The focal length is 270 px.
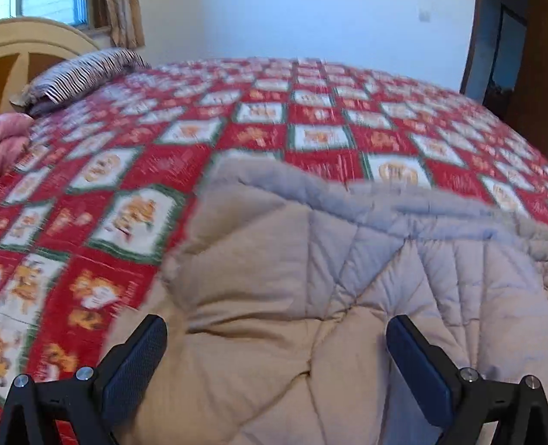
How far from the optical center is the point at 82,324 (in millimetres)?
144

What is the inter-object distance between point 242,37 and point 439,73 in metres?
1.50

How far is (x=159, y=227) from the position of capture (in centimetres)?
22.6

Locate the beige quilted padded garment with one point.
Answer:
[316, 309]

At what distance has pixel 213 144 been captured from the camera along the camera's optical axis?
1.099ft

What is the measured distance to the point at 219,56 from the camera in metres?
1.61

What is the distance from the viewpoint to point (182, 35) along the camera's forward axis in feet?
4.80

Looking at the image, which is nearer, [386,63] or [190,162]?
[190,162]

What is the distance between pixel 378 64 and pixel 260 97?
1621mm

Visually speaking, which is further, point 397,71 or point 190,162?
point 397,71

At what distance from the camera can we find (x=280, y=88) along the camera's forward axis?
55.0 centimetres

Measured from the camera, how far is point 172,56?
5.138 feet

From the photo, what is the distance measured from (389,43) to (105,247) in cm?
207.2

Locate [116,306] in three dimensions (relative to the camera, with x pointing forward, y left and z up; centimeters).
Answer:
(16.3, 11.6, -5.9)

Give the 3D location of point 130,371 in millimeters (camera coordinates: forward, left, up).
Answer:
(66, 47, -47)

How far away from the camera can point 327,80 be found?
0.66 meters

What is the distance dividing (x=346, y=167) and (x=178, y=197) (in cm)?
18.9

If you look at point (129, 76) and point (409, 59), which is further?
point (409, 59)
